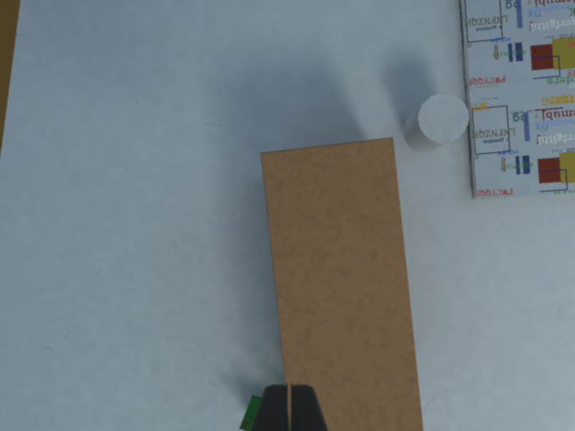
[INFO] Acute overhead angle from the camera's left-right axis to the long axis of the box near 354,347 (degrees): 84
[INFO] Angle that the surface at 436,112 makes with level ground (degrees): 0
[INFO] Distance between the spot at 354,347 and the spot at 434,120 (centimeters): 14.7
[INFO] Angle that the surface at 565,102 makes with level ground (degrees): 0
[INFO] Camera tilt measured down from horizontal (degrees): 85
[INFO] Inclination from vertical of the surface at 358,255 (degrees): 90
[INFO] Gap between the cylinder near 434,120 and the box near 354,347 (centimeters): 2.6
